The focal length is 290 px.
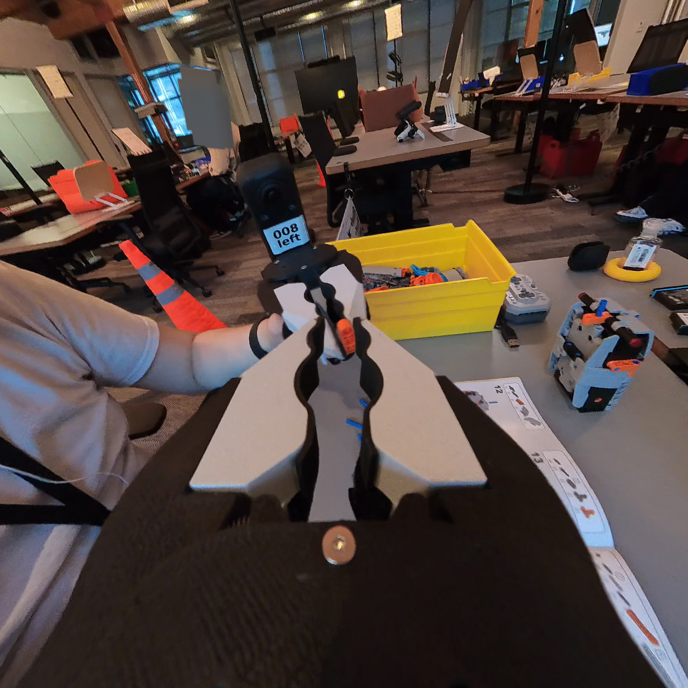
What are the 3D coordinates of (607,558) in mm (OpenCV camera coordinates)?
(201, 164, 220)

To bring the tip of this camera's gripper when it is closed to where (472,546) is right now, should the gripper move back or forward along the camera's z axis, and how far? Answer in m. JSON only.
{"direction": "back", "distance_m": 0.103}

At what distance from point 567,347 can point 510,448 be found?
0.993 feet

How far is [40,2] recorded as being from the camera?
4.303 m

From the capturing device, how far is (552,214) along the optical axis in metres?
2.383

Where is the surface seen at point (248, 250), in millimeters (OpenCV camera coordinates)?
(-1009, -991, 3051)

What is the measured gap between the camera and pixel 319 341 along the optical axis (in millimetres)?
126

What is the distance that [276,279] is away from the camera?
251 mm

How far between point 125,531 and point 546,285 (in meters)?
0.617

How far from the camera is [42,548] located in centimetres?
27.3

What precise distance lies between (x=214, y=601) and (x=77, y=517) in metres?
0.385

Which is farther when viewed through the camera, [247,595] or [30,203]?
[30,203]

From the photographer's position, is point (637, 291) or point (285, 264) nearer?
point (285, 264)

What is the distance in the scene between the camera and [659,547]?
22.5cm

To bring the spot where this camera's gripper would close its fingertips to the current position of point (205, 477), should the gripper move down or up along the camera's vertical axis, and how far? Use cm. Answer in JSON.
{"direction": "down", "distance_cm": 4.3}

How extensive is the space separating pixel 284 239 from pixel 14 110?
23.344 feet

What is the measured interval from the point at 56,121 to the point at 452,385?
7621mm

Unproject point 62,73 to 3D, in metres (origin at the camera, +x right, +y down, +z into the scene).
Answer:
(-4.779, -4.590, 4.907)

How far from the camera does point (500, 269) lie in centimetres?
40.4

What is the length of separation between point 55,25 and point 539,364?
8402 millimetres

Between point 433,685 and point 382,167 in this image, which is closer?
point 433,685

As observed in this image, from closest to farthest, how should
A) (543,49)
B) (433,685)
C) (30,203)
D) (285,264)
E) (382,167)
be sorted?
(433,685) → (285,264) → (382,167) → (30,203) → (543,49)

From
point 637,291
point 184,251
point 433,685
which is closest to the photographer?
point 433,685

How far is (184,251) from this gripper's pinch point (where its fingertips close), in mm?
2554

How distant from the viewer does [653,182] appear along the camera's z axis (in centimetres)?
207.9

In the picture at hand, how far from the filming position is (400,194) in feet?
4.958

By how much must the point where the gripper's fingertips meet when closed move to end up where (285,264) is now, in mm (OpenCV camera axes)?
(-53, -61, 115)
